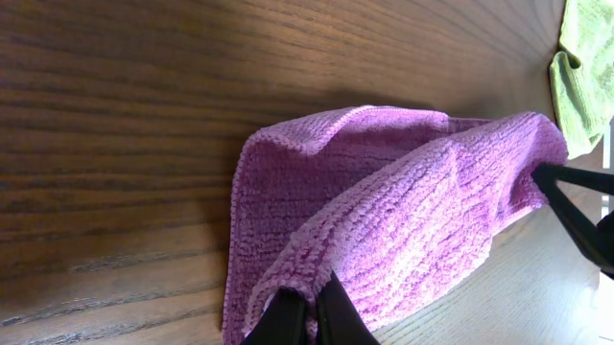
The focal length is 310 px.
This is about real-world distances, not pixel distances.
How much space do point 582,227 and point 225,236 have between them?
0.826 ft

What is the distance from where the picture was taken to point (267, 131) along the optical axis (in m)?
0.130

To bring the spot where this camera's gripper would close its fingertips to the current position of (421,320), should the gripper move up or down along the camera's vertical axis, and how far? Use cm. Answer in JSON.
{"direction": "down", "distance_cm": 7.1}

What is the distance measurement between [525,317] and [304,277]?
1.358ft

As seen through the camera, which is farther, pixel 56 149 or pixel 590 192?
pixel 590 192

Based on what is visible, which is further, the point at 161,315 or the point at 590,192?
the point at 590,192

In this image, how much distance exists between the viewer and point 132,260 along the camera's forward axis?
0.107 meters

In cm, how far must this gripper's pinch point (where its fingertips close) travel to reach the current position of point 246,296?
4.5

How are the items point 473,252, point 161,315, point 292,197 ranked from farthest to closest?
1. point 473,252
2. point 292,197
3. point 161,315

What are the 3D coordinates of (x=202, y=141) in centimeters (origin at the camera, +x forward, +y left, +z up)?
(12.1, 4.1, 1.2)

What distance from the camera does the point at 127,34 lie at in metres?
0.104

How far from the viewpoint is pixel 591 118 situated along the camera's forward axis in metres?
0.447

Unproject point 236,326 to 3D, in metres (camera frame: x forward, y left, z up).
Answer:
(0.127, 0.030, -0.063)

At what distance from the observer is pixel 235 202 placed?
0.128 metres

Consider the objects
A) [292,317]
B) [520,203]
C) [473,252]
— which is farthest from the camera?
[520,203]

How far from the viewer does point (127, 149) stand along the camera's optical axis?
0.345ft

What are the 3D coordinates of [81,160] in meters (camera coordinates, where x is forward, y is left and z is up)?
(0.097, 0.072, 0.004)

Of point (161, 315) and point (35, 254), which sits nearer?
point (35, 254)

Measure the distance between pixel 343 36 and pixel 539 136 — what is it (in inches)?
7.47

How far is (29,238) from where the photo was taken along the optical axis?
0.296 ft

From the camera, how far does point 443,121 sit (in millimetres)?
219

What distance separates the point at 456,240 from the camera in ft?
0.611

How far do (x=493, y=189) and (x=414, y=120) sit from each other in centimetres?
7.6

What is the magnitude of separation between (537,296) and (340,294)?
449mm

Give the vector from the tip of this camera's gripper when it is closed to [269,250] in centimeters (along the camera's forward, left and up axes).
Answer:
(3.9, 1.6, 0.0)

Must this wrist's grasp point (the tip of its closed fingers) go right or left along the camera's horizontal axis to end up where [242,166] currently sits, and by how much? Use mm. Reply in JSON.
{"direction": "left", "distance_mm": 26}
